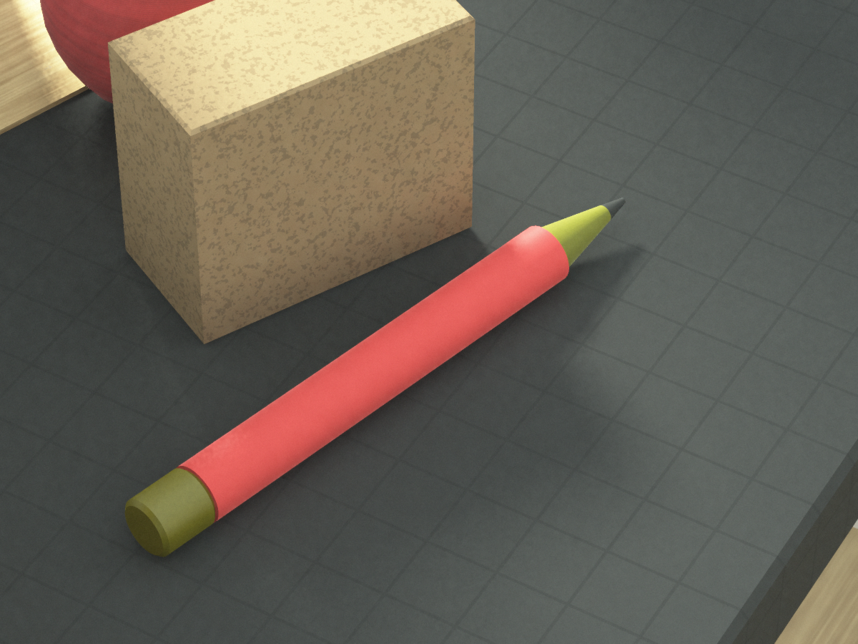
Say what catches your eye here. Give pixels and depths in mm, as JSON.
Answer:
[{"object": "box", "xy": [289, 147], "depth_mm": 704}]

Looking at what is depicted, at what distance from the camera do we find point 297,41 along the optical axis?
27.79 inches

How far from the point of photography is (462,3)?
32.06 inches

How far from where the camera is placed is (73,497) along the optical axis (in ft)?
2.287

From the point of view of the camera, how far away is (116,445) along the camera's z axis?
2.322ft

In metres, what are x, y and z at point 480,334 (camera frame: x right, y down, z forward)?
(0.011, 0.003, 0.725)

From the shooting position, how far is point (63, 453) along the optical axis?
70.6 cm

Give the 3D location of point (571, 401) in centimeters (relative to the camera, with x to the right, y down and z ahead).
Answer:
(3.1, 1.7, 71.7)

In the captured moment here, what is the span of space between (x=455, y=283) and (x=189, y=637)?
106 mm

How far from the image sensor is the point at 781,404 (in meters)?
0.717

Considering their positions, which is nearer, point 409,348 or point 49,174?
point 409,348

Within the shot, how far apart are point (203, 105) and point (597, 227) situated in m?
0.104

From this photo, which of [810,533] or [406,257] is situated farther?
[406,257]

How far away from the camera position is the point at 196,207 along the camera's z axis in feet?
2.295

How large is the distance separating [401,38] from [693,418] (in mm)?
104

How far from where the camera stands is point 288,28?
2.326 feet

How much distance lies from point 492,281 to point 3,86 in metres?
0.142

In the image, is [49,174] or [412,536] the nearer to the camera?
[412,536]
